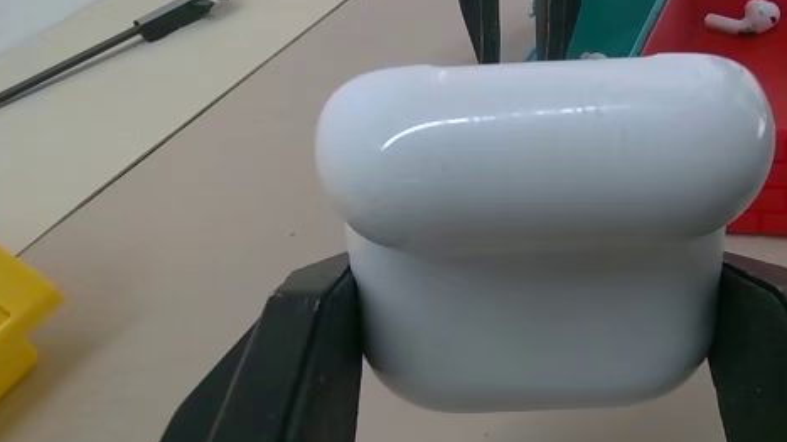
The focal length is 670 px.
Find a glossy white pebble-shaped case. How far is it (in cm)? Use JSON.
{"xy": [538, 210], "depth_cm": 7.1}
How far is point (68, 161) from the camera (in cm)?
36.6
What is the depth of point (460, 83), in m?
0.072
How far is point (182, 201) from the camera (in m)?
0.294
